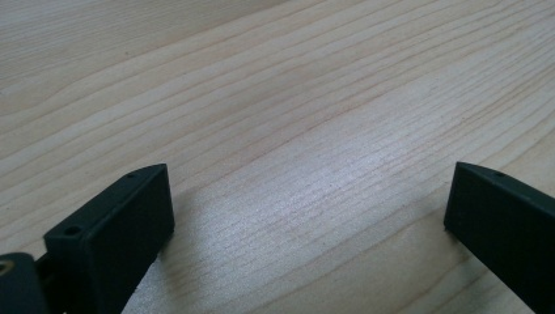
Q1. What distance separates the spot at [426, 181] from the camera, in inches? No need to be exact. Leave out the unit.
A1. 5

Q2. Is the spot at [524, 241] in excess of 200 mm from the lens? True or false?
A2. false

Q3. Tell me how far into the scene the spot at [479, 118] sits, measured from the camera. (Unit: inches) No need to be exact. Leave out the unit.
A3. 6

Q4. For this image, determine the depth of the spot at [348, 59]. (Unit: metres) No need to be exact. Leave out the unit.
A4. 0.17

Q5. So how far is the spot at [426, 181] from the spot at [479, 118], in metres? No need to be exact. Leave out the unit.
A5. 0.05

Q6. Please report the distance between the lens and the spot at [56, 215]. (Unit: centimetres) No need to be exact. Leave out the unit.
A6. 13

